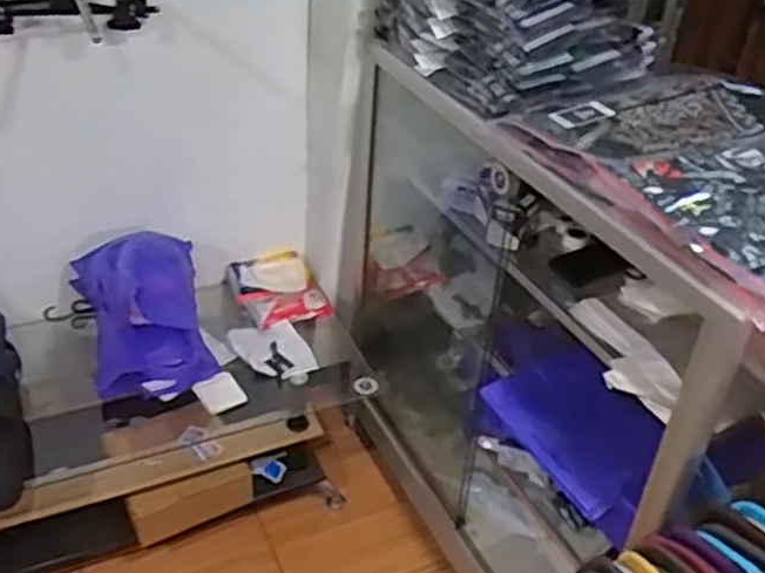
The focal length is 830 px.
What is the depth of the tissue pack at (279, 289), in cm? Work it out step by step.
Opposite edges: (227, 268), (331, 312)
Actual size ~ 26.9 cm
Size in pixels = sqrt((331 - 227)**2 + (312 - 268)**2) = 113 px
Distance from the camera = focal length * actual size / size in pixels = 830 * 26.9 / 113 = 197.6 cm
